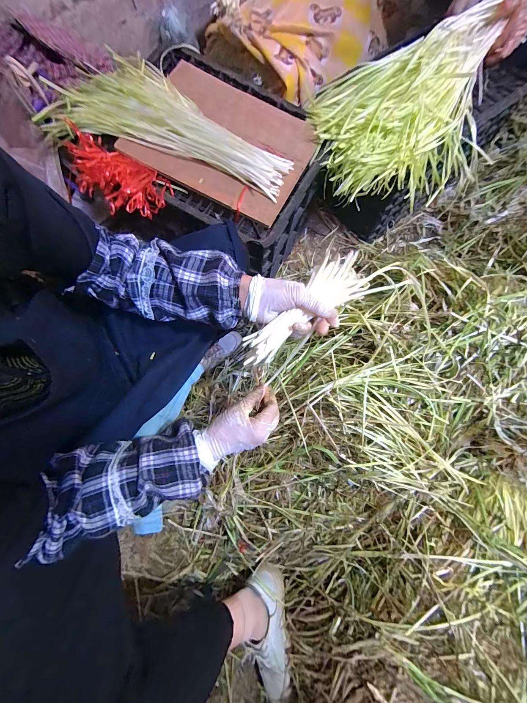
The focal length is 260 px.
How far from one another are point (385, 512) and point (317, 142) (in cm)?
82.7

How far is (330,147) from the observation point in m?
0.584

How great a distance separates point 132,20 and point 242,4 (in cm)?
33.9

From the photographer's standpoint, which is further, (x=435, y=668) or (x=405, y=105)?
(x=405, y=105)

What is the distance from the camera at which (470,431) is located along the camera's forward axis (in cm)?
57.3

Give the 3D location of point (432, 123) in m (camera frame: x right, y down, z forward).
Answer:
(0.385, -0.519, 0.586)

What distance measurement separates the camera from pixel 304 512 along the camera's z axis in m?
0.539

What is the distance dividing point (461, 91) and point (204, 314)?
2.751 feet

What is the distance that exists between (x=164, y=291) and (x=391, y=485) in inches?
21.96

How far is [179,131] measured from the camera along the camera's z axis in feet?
1.757

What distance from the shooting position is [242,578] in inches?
24.95

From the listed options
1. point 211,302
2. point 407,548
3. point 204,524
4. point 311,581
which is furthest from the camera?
point 204,524

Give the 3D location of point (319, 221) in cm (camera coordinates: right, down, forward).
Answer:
(19.4, -45.2, 89.6)

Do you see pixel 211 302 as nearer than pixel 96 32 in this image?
Yes

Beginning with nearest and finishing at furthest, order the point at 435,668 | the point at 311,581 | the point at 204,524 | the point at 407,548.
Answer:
the point at 435,668
the point at 407,548
the point at 311,581
the point at 204,524

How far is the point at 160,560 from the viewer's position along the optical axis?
655 millimetres

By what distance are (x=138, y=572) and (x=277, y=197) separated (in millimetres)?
963

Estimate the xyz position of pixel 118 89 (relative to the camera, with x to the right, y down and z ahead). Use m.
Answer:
(-0.318, -0.573, 0.561)

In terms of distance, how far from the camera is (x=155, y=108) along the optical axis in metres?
0.534

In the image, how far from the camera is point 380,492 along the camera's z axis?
52.5cm

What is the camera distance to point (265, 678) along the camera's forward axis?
1.772ft

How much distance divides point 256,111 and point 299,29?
0.473 m

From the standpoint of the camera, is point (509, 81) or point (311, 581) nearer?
point (311, 581)
